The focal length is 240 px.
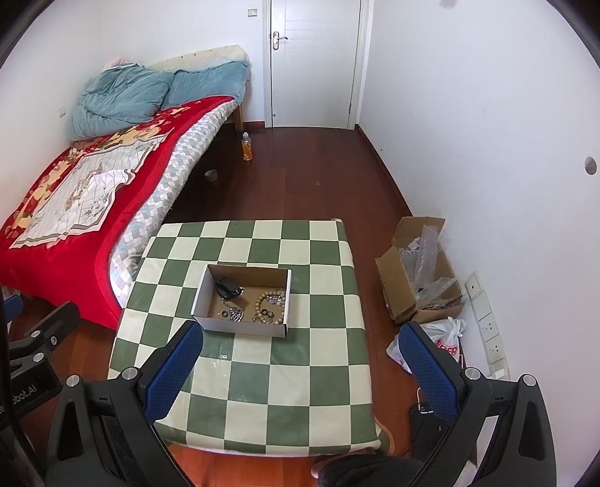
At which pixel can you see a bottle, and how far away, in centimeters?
(246, 147), 168.7 centimeters

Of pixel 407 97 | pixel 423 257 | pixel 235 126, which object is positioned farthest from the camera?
pixel 235 126

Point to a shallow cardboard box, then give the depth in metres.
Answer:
(241, 327), 0.416 metres

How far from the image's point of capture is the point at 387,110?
1482 millimetres

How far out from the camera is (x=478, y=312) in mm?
673

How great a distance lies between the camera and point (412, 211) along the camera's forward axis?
1.26 metres

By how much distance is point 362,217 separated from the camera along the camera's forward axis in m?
1.36

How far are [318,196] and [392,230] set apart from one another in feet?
1.67

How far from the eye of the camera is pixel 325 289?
1.713 ft

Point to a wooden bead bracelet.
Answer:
[264, 301]

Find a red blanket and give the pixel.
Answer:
[72,194]

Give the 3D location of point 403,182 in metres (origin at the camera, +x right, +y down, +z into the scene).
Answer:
(0.658, -0.394, 1.377)

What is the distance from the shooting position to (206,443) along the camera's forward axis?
0.28 meters

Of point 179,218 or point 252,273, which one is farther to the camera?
point 179,218

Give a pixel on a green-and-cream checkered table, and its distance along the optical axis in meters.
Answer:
(302, 363), 0.410 meters

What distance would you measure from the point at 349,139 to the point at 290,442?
7.689ft

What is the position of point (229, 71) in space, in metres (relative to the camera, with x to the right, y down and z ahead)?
(-0.601, -1.491, 1.576)

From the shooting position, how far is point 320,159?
5.910 ft

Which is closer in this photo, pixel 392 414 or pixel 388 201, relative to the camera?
pixel 392 414

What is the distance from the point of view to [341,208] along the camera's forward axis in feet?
4.61

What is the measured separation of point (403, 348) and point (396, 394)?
33.87 inches

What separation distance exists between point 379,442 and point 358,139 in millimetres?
2349

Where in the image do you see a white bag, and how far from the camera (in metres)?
(443, 340), 0.627 metres
